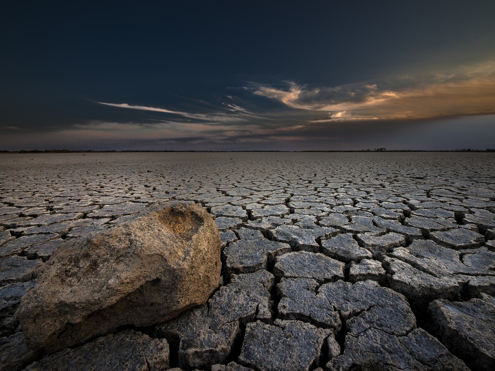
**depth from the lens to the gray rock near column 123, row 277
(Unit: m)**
0.467 meters

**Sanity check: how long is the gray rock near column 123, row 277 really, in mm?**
360 millimeters

